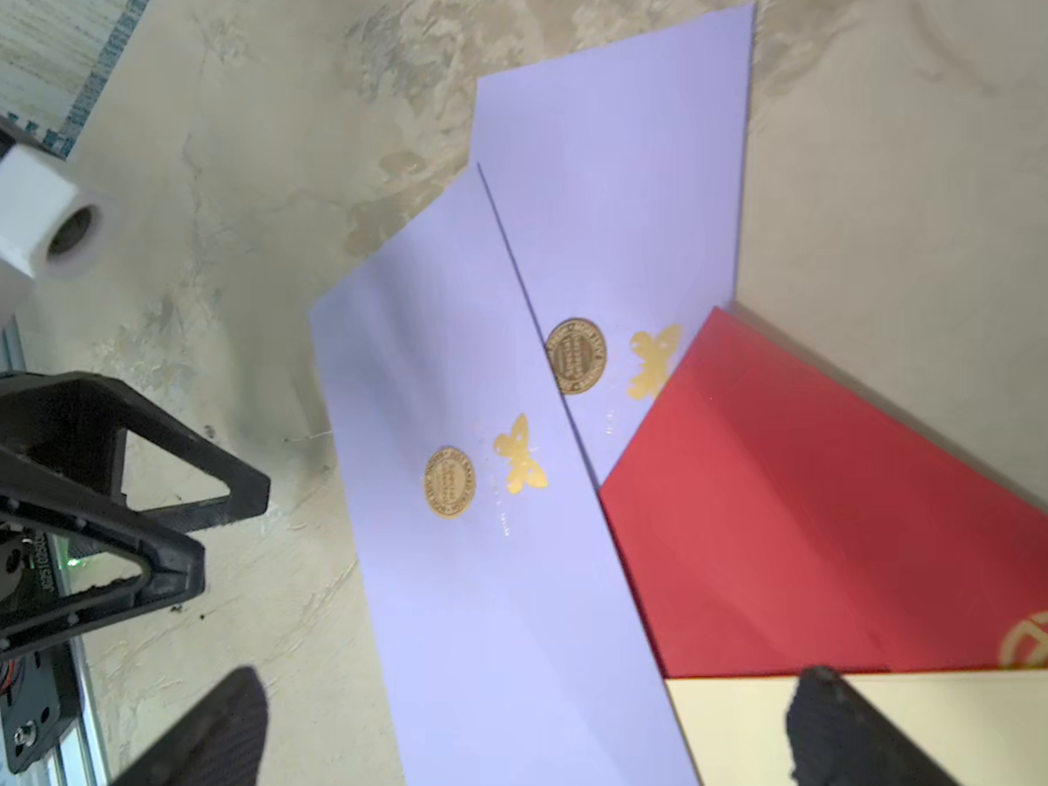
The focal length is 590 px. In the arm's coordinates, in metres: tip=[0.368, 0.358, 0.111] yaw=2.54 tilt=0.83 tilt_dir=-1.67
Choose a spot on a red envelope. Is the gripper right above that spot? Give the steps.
Red envelope: at (812, 541)
Going straight down, the gripper lands at: (674, 636)
Offset right in the picture ≈ 0.039 m
Offset up in the picture ≈ 0.026 m
Picture right, in the arm's axes = (cos(yaw), sin(yaw)) = (cos(2.54), sin(2.54)) = (-0.824, 0.566)
Picture up, in the arm's axes = (-sin(yaw), cos(yaw)) = (-0.566, -0.824)
Move = offset right × picture right + offset up × picture up = 0.039 × (-0.824, 0.566) + 0.026 × (-0.566, -0.824) = (-0.047, 0.001) m
Goal = tip + move = (0.368, 0.358) + (-0.047, 0.001) = (0.321, 0.359) m
Distance to move = √((-0.047)² + 0.001²) = 0.047 m
Lined up (within 0.02 m)? 0.047 ≥ 0.02, so no
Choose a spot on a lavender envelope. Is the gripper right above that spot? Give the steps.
Lavender envelope: at (539, 737)
Going straight down, the gripper lands at: (674, 636)
Offset right in the picture ≈ -0.047 m
Offset up in the picture ≈ -0.034 m
Picture right, in the arm's axes = (cos(yaw), sin(yaw)) = (cos(2.54), sin(2.54)) = (-0.824, 0.566)
Picture up, in the arm's axes = (-sin(yaw), cos(yaw)) = (-0.566, -0.824)
Move = offset right × picture right + offset up × picture up = -0.047 × (-0.824, 0.566) + (-0.034) × (-0.566, -0.824) = (0.058, 0.001) m
Goal = tip + move = (0.368, 0.358) + (0.058, 0.001) = (0.426, 0.359) m
Distance to move = √(0.058² + 0.001²) = 0.058 m
Lined up (within 0.02 m)? 0.058 ≥ 0.02, so no
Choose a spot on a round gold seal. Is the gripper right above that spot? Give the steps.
Round gold seal: at (574, 341)
Going straight down, the gripper lands at: (674, 636)
Offset right in the picture ≈ -0.030 m
Offset up in the picture ≈ 0.088 m
Picture right, in the arm's axes = (cos(yaw), sin(yaw)) = (cos(2.54), sin(2.54)) = (-0.824, 0.566)
Picture up, in the arm's axes = (-sin(yaw), cos(yaw)) = (-0.566, -0.824)
Move = offset right × picture right + offset up × picture up = -0.030 × (-0.824, 0.566) + 0.088 × (-0.566, -0.824) = (-0.025, -0.089) m
Goal = tip + move = (0.368, 0.358) + (-0.025, -0.089) = (0.343, 0.269) m
Distance to move = √((-0.025)² + (-0.089)²) = 0.092 m
Lined up (within 0.02 m)? 0.092 ≥ 0.02, so no
